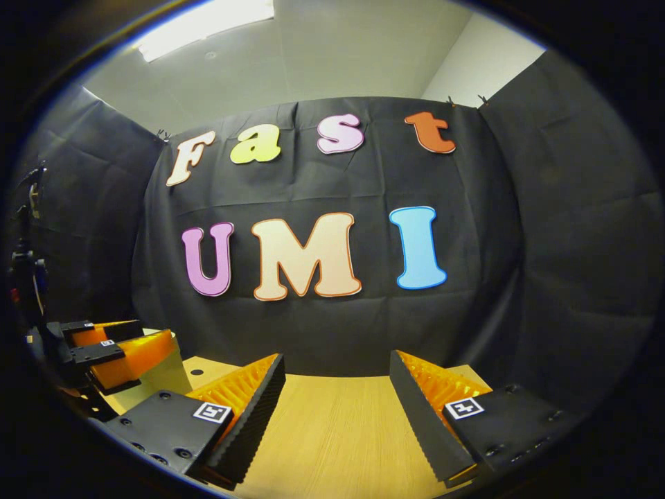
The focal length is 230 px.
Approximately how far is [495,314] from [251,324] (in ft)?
2.837

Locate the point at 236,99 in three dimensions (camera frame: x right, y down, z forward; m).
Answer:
(-1.058, -1.861, 1.700)

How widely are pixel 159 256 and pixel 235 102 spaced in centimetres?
210.3

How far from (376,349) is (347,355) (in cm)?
9.6

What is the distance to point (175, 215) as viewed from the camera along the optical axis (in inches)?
31.19

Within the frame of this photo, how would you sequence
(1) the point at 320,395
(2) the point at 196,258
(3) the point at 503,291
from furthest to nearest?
(2) the point at 196,258 → (3) the point at 503,291 → (1) the point at 320,395

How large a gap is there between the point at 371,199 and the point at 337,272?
11.57 inches

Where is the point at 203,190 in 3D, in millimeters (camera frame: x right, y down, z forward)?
(-550, -285, 795)

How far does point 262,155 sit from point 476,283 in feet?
3.139

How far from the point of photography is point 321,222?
719 millimetres

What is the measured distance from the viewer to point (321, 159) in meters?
0.777

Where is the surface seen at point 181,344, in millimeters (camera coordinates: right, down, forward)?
(-662, 456, 707)

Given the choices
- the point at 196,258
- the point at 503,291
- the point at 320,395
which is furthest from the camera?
the point at 196,258

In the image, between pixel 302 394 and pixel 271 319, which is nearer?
pixel 302 394

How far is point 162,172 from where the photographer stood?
84.2 centimetres

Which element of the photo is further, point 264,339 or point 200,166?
point 200,166

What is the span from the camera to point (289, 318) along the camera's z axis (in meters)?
0.680

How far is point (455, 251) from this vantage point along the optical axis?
0.638 meters

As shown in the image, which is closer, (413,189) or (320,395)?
(320,395)

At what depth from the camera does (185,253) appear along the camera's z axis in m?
0.748

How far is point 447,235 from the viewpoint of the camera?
2.142 feet

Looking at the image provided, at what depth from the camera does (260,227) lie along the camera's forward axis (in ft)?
2.434

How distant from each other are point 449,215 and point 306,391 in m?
0.785
